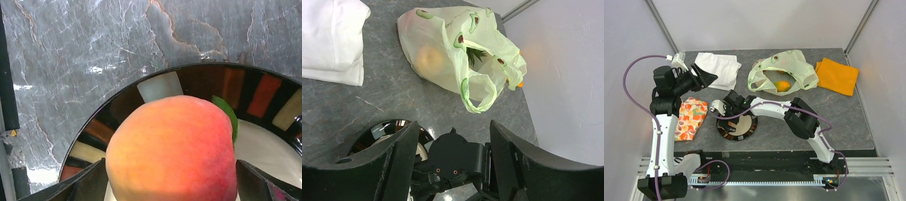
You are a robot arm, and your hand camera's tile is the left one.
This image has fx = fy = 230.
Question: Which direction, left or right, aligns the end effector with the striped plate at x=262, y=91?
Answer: right

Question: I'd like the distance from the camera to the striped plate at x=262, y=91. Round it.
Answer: 14 cm

